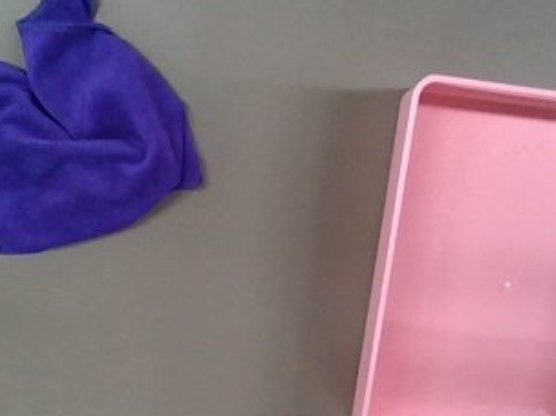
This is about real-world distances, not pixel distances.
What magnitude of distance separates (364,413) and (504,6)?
32.7 centimetres

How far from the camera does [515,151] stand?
566mm

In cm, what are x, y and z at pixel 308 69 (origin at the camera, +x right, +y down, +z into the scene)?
(2.4, -10.6, 56.0)

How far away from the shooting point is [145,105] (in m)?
0.543

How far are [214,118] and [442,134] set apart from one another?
0.595ft

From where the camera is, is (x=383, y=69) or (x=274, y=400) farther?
(x=274, y=400)

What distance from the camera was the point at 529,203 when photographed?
1.880ft

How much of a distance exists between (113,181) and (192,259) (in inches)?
3.64

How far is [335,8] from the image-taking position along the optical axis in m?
0.551

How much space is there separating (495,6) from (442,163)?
0.406 ft

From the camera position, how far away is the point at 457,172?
56.9 cm

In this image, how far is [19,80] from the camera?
1.813ft

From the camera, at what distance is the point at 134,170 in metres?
0.548

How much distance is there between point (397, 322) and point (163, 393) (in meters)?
0.215

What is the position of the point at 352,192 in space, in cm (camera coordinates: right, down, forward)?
(6.1, -1.1, 57.6)

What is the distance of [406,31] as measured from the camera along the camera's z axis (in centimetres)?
55.4

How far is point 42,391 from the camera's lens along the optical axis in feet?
2.001

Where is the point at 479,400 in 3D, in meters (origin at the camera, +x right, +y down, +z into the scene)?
(0.178, 0.171, 0.604)

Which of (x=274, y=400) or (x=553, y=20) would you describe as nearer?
(x=553, y=20)

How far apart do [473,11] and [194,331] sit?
0.342 metres
